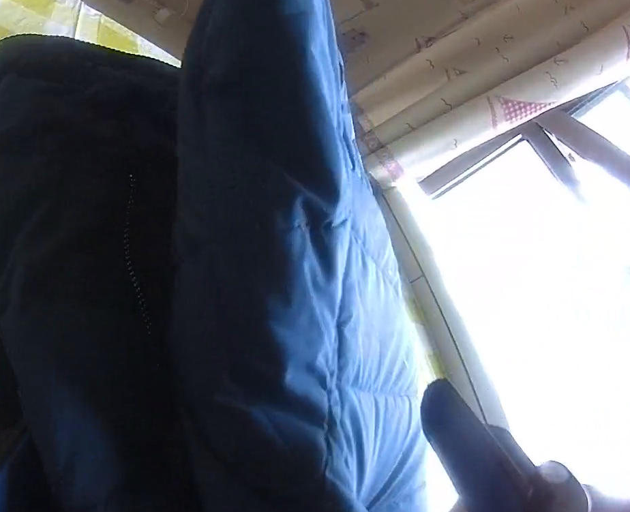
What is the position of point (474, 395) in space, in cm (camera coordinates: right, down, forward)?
(28.8, 24.0, 68.1)

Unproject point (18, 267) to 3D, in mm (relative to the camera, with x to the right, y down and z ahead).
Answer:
(-72, 2, 85)

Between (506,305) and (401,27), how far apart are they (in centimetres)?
77.9

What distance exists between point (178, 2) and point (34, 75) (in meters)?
1.146

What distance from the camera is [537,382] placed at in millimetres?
951

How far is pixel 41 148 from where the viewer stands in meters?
0.101

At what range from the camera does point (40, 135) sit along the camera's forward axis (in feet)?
0.338

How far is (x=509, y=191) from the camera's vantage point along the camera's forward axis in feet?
3.789

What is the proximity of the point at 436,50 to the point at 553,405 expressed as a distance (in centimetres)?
89.6

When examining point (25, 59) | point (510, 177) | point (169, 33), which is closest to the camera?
point (25, 59)

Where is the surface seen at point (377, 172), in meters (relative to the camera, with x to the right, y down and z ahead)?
(0.127, -0.167, 0.831)

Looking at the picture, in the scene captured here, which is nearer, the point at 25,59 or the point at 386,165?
the point at 25,59

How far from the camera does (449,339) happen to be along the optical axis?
2.424 feet

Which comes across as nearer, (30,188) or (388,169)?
(30,188)

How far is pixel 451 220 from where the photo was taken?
4.087 ft

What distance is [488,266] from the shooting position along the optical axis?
3.744ft

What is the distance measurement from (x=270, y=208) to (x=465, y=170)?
126.8 centimetres

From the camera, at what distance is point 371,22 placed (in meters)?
0.962

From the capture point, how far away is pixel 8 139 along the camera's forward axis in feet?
0.323

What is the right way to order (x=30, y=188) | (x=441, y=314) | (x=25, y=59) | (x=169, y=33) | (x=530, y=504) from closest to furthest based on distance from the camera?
(x=530, y=504) → (x=30, y=188) → (x=25, y=59) → (x=441, y=314) → (x=169, y=33)

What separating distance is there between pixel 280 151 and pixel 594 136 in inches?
43.17

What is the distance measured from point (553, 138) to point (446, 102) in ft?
1.819

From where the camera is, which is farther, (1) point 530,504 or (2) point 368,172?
(2) point 368,172
